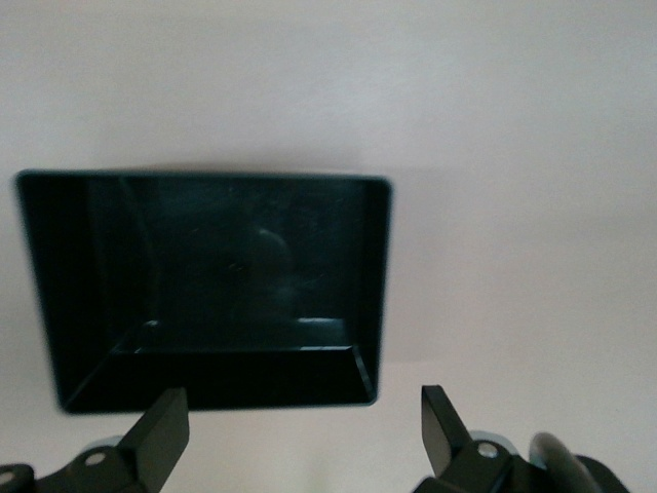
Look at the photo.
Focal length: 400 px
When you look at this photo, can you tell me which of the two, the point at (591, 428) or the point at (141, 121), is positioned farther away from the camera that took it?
The point at (591, 428)

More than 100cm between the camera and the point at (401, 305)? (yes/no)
No

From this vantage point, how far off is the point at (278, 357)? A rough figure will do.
Approx. 48cm

